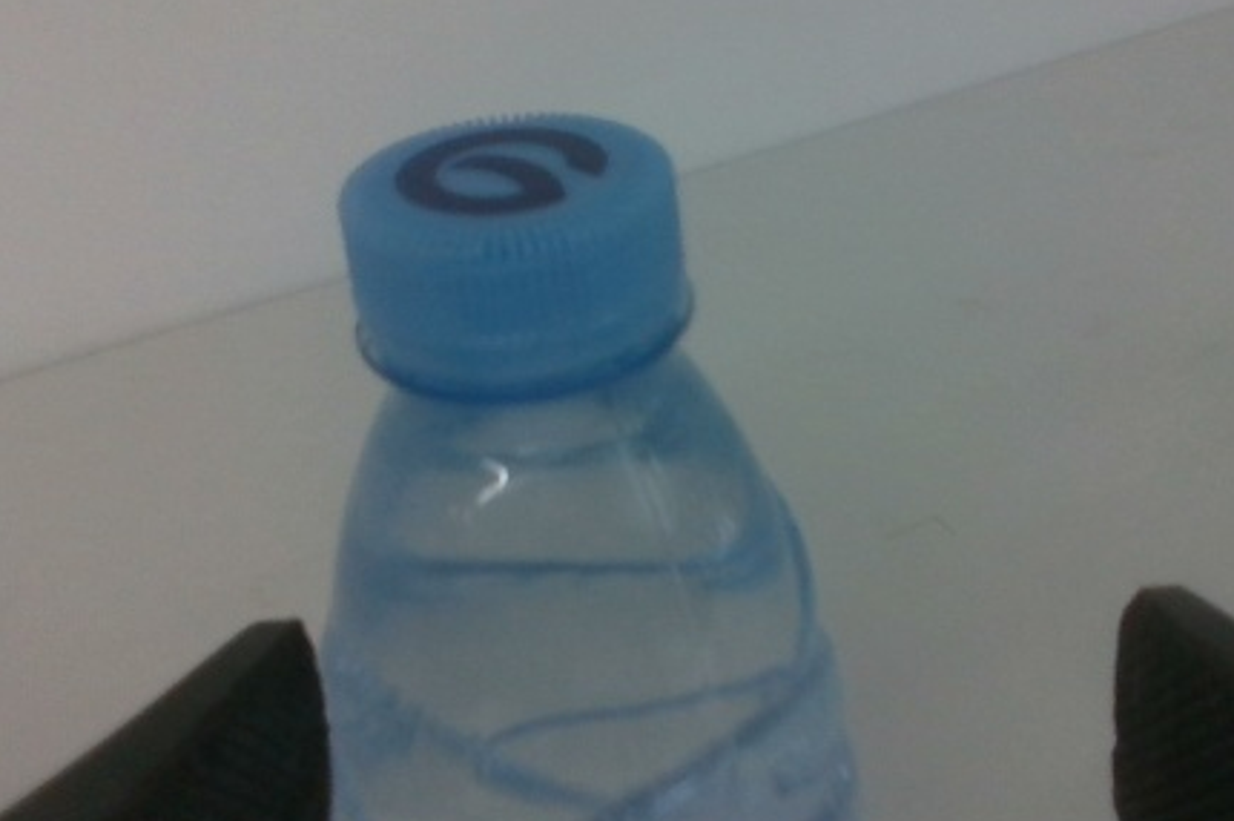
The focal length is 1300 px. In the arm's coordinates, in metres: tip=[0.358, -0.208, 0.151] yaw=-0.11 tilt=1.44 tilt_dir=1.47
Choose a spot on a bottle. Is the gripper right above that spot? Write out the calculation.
Bottle: pixel (581, 684)
Where the gripper would land: below the picture
Gap right in the picture ≈ -0.033 m
Gap up in the picture ≈ 0.126 m
Picture right, in the arm's axes = (cos(yaw), sin(yaw)) = (cos(-0.11), sin(-0.11)) = (0.994, -0.110)
Picture up, in the arm's axes = (-sin(yaw), cos(yaw)) = (0.110, 0.994)
Move = gap right × picture right + gap up × picture up = -0.033 × (0.994, -0.110) + 0.126 × (0.110, 0.994) = (-0.019, 0.129) m
Target = tip + move = (0.358, -0.208) + (-0.019, 0.129) = (0.339, -0.079) m
Length of the move = √((-0.019)² + 0.129²) = 0.130 m
Lined up (within 0.02 m)? 0.130 ≥ 0.02, so no
